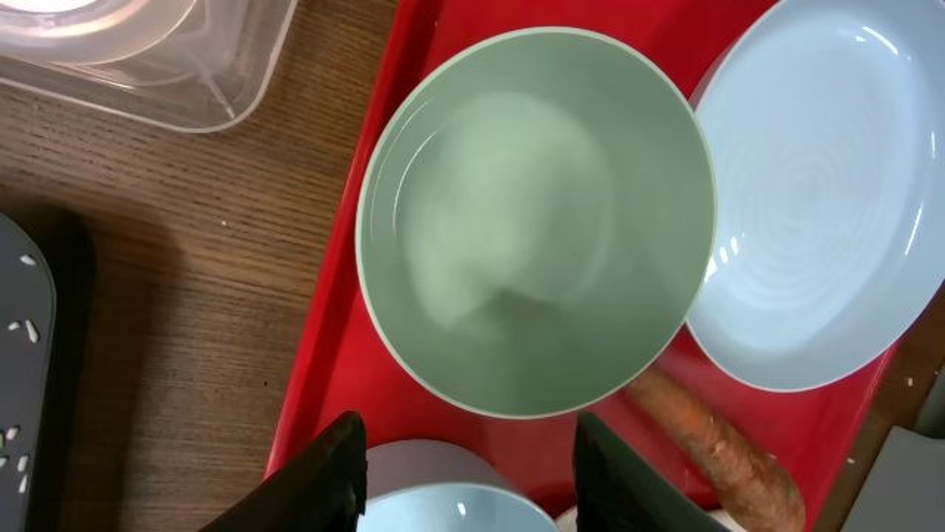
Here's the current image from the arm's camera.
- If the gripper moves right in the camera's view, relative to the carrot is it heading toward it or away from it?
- toward it
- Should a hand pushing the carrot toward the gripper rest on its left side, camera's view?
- no
